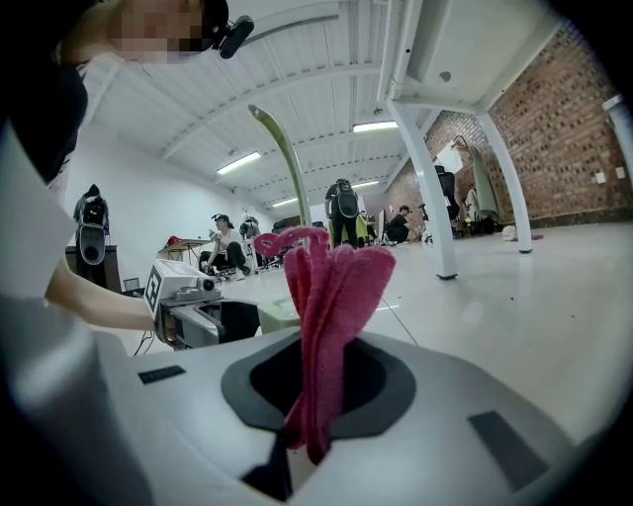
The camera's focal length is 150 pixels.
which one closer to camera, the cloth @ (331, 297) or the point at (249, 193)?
cloth @ (331, 297)
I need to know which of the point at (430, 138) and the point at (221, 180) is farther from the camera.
point at (221, 180)
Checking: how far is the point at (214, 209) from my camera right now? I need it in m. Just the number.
3.64
